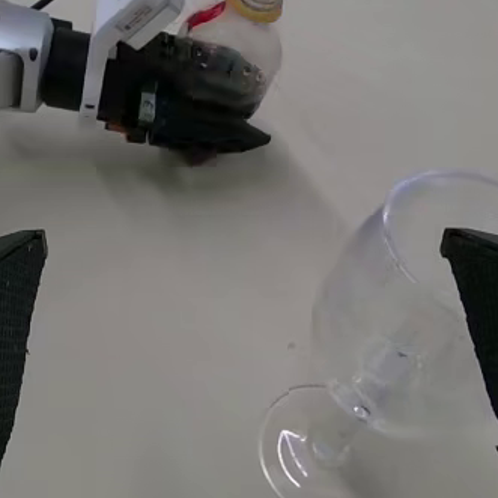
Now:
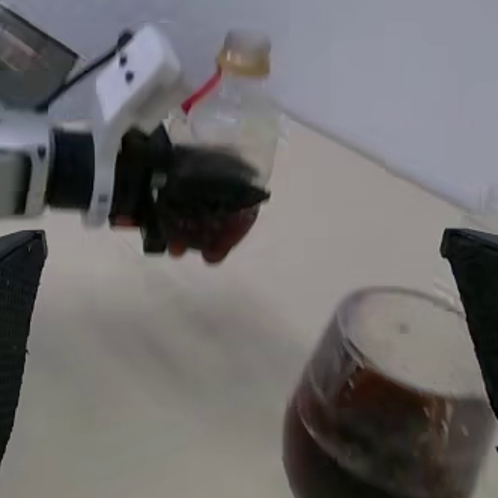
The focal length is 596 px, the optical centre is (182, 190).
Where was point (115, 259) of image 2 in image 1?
hidden
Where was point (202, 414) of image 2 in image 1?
[265, 231]
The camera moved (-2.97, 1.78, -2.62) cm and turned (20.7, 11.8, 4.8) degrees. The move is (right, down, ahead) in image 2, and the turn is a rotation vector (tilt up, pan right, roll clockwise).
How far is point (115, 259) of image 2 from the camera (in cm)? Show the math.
Same point in image 1: hidden, so can't triangulate
Estimated depth ≈ 53.5 cm
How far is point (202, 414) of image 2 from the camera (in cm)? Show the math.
Same point in image 1: (265, 231)
Lens distortion: small
Without the rotation = (265, 231) rotated by (-20.7, -11.8, -4.8) degrees = (156, 460)
Parallax in x = 156 − 202 = -46 px
Pixels from centre = 156 − 182 = -26 px
Depth = (focal length × move right − pixels from centre × move ahead) ÷ parallax = (596 × (-2.97) − (-26) × (-2.62)) ÷ (-46) = (-1770.12 − 68.12) ÷ (-46) = -1838.24 ÷ (-46) = 40.0 cm
